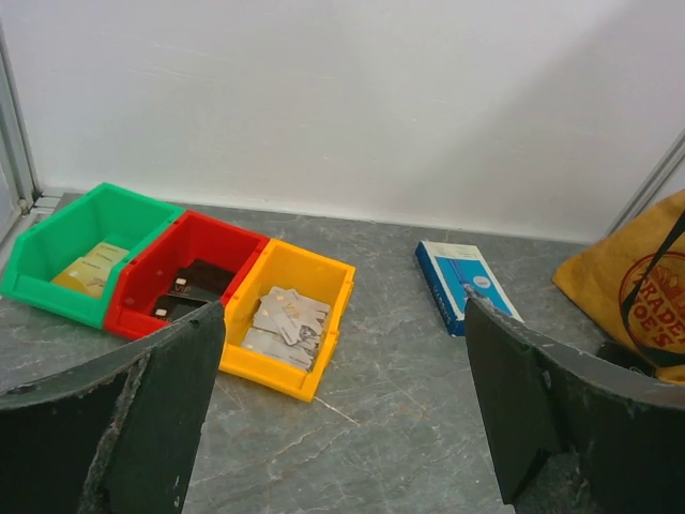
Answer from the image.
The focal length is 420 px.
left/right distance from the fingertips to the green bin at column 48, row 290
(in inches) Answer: 12.7 in to the left
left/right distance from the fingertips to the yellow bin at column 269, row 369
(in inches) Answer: 3.2 in to the left
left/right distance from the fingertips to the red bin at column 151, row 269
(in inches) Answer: 9.2 in to the left
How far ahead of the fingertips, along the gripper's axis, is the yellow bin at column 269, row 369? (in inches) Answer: 4.6 in
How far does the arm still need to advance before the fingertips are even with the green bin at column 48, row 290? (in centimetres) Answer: 18.5 cm
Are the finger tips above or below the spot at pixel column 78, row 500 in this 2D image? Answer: above
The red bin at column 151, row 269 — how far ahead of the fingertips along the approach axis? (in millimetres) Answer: 233 mm
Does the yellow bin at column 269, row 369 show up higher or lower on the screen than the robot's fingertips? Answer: lower
